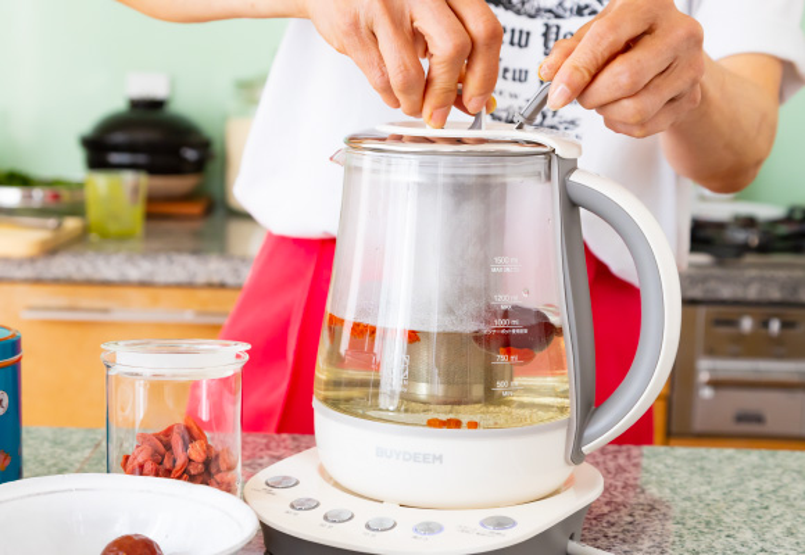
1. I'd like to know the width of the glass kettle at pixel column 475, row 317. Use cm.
21.6cm
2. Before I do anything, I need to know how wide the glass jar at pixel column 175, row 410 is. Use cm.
10.2cm
